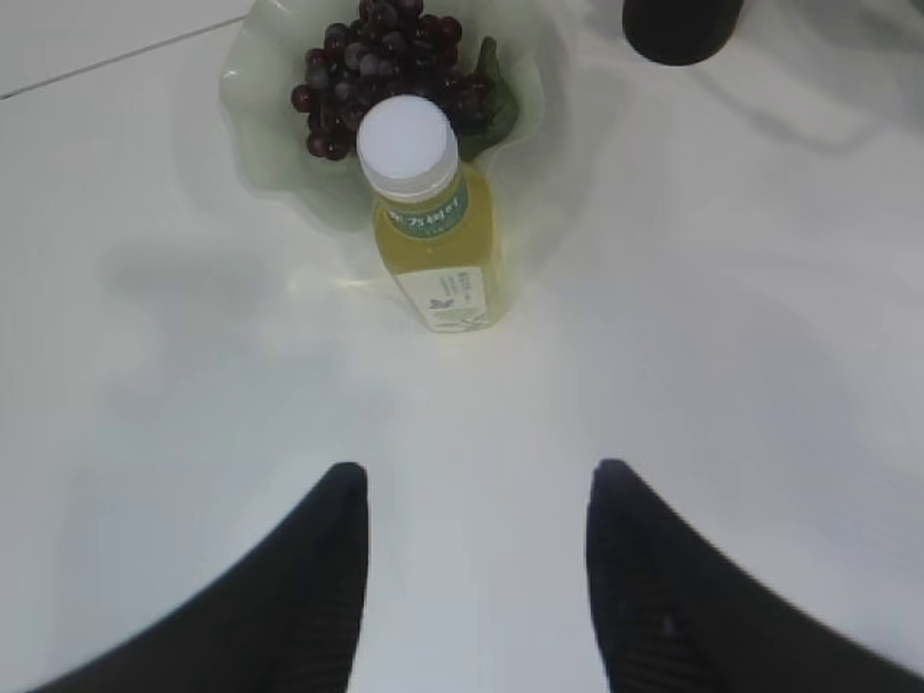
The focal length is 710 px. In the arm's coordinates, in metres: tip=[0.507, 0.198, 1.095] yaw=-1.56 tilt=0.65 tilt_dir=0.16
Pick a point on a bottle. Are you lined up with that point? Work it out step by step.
Bottle: at (435, 238)
Going straight down, the gripper lands at: (525, 518)
Offset right in the picture: about -0.037 m
Offset up in the picture: about 0.126 m
Picture right, in the arm's axes = (cos(yaw), sin(yaw)) = (cos(-1.56), sin(-1.56)) = (0.011, -1.000)
Picture up, in the arm's axes = (-sin(yaw), cos(yaw)) = (1.000, 0.011)
Move = offset right * picture right + offset up * picture up = -0.037 * (0.011, -1.000) + 0.126 * (1.000, 0.011) = (0.126, 0.038) m
Goal = tip + move = (0.507, 0.198) + (0.126, 0.038) = (0.633, 0.236) m
Length of the move = sqrt(0.126^2 + 0.038^2) = 0.132 m
Lined up (within 0.02 m)? 0.132 >= 0.02, so no
